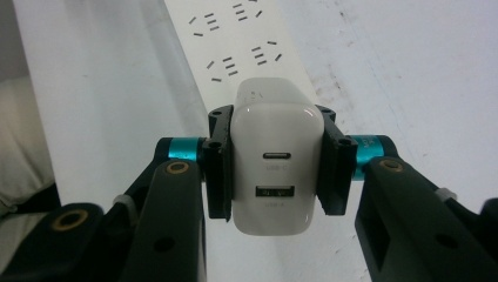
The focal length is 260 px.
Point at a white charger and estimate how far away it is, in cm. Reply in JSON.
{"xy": [277, 120], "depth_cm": 8.6}
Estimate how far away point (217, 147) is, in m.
0.083
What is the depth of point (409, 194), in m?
0.062
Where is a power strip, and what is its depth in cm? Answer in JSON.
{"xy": [235, 40], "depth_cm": 20.9}
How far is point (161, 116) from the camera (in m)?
0.227
